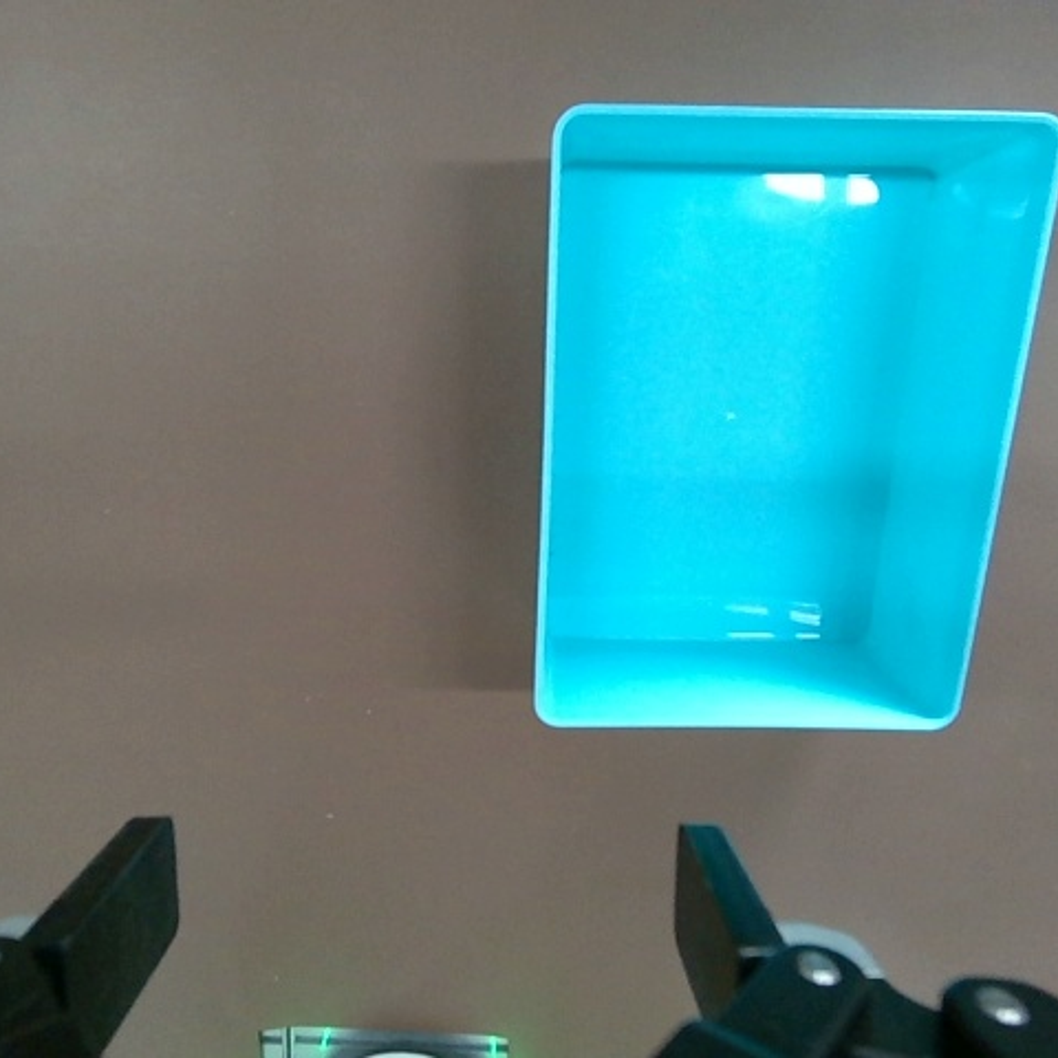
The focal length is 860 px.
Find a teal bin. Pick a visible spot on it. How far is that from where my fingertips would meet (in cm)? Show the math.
Where the fingertips would meet: at (434, 843), depth: about 16.4 cm
Teal bin: at (796, 292), depth: about 51.5 cm
Forward = object depth - fingertip depth = 51.5 - 16.4 = 35.1 cm
Right of the fingertips: about 19.7 cm
Down from the fingertips: about -20.6 cm
Straight-line distance = sqrt(forward^2 + right^2 + down^2) = sqrt(35.1^2 + 19.7^2 + (-20.6)^2) = 45.2 cm
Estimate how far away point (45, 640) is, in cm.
57.8
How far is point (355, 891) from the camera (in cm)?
63.7
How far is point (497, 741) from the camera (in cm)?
60.0
